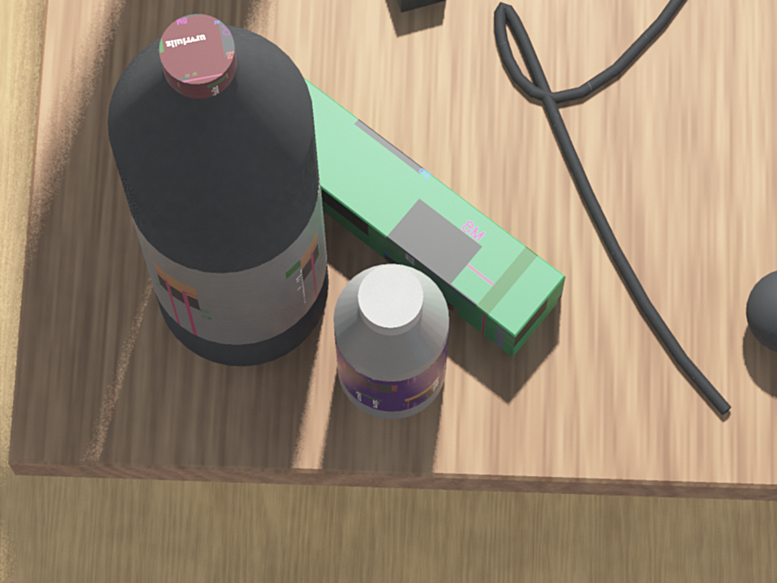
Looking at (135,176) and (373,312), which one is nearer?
(135,176)

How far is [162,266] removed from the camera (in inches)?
48.04

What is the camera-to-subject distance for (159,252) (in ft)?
3.927

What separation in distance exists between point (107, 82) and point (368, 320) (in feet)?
0.806

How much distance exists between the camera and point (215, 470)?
1329 millimetres

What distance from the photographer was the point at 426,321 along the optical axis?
4.088 ft

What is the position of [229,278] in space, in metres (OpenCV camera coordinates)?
(-0.072, -0.006, 1.203)

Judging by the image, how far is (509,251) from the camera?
51.98 inches

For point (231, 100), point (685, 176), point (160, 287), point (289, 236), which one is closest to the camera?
point (231, 100)

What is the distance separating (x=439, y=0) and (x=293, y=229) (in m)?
0.258

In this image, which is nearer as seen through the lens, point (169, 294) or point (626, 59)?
point (169, 294)

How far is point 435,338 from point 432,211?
0.096 metres

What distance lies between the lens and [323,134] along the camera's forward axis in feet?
4.394

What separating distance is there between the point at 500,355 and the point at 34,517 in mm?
974

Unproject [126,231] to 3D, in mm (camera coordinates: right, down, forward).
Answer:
(-134, -31, 1365)

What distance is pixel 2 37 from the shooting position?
2.367m

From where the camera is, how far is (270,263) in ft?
3.938

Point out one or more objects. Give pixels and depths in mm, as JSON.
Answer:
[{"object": "box", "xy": [430, 229], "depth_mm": 1324}]
